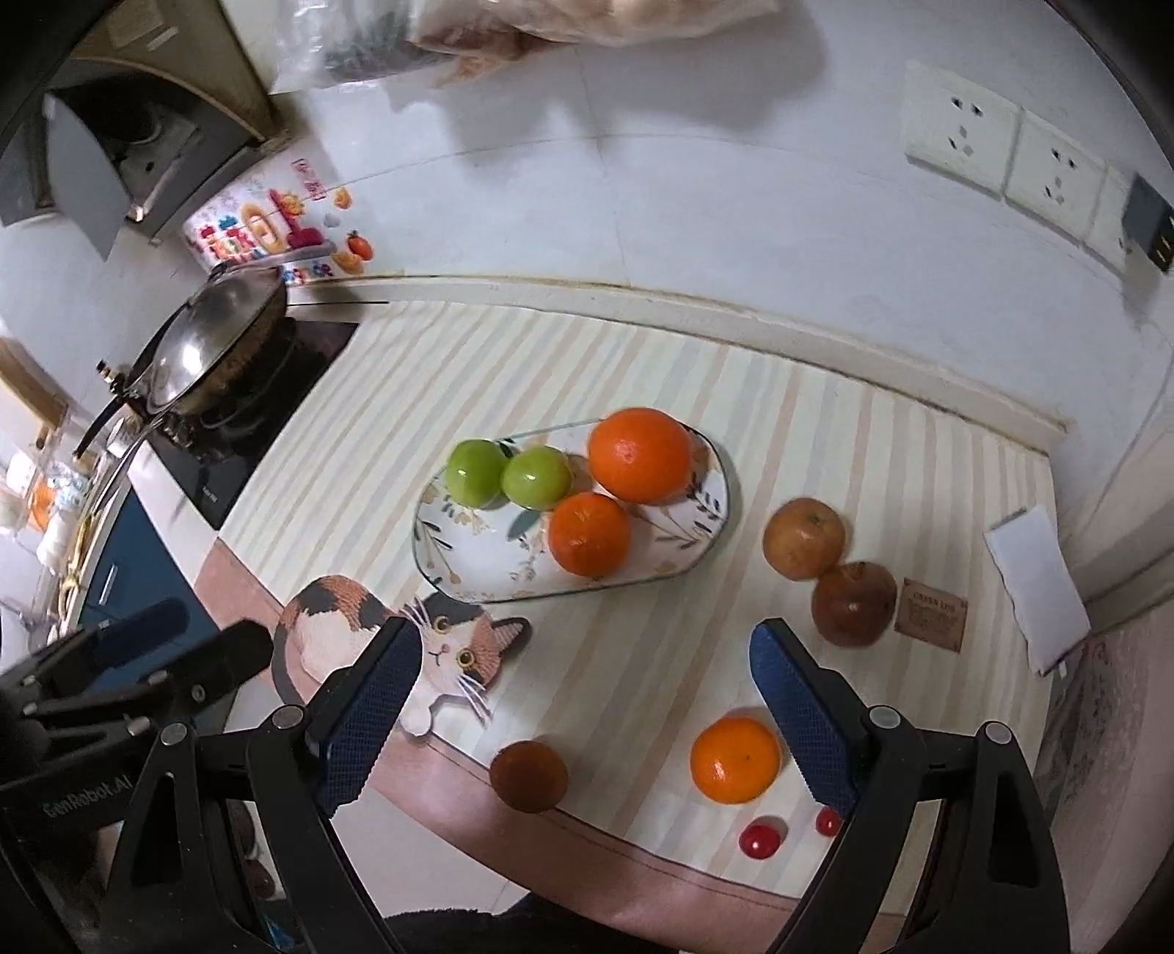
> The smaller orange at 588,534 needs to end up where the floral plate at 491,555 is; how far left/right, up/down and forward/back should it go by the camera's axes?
9 centimetres to the left, 2 centimetres down, 6 centimetres forward
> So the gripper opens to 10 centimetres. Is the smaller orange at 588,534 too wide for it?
no
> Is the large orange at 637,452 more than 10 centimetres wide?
no
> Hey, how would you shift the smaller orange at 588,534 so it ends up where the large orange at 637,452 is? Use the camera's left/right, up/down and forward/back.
4 centimetres to the right, 6 centimetres up, 0 centimetres forward
